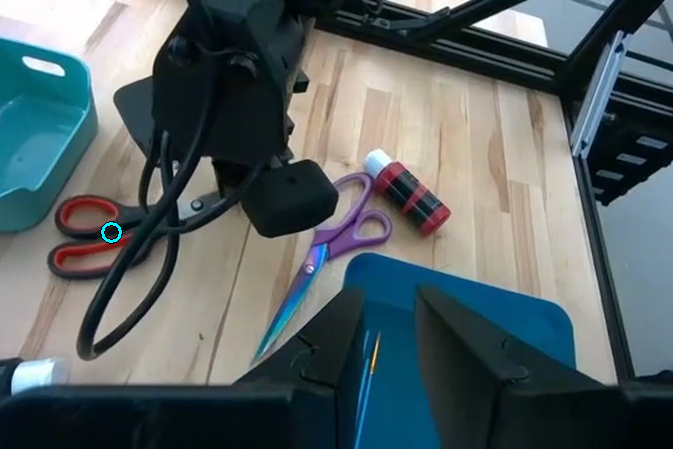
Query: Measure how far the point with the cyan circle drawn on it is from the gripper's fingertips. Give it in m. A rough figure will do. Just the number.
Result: 0.30
